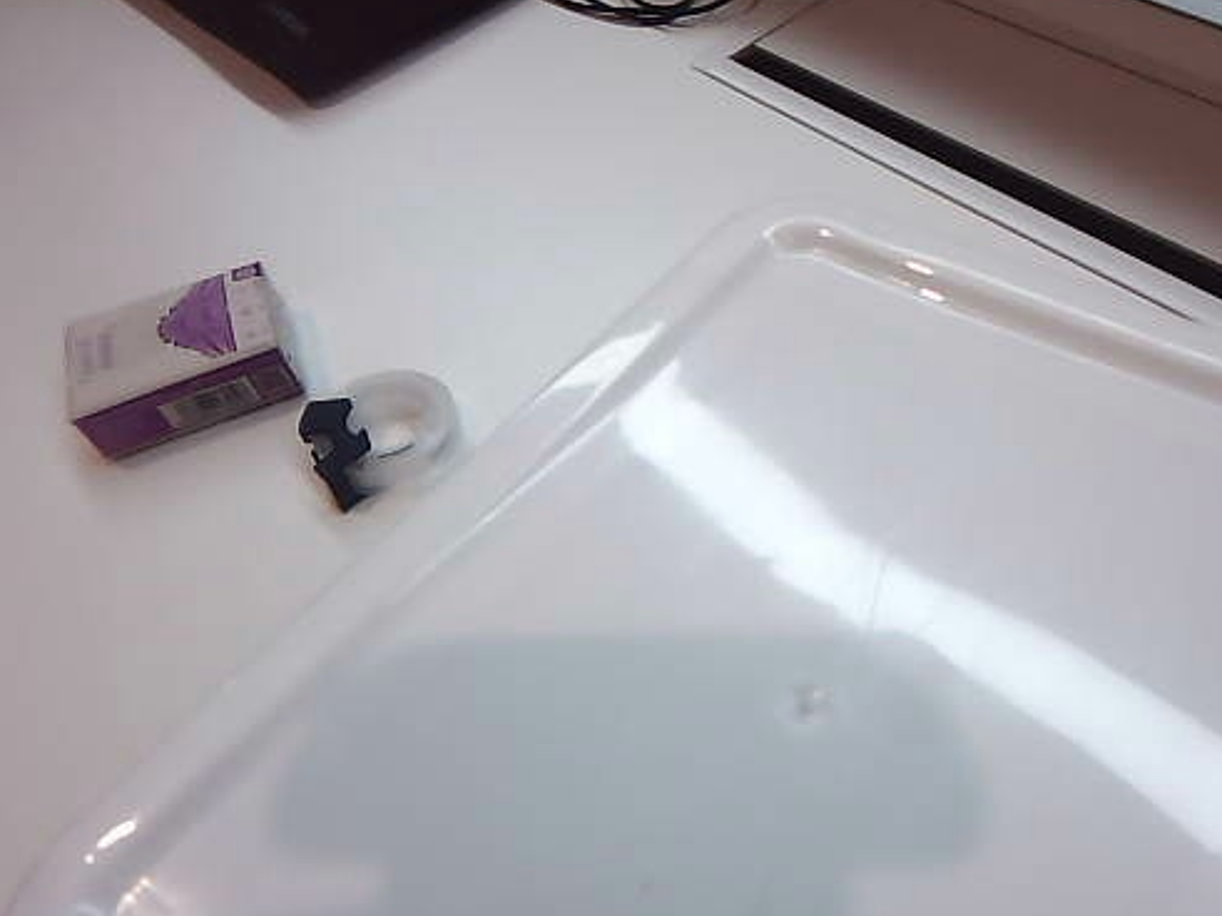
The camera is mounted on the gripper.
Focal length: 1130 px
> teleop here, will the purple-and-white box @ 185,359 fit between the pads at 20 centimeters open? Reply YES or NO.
YES.
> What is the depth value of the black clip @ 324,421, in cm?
Around 38.6 centimeters.
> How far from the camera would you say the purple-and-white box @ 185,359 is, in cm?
Around 39.8 centimeters.
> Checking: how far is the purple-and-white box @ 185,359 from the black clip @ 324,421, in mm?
Around 59 millimeters.
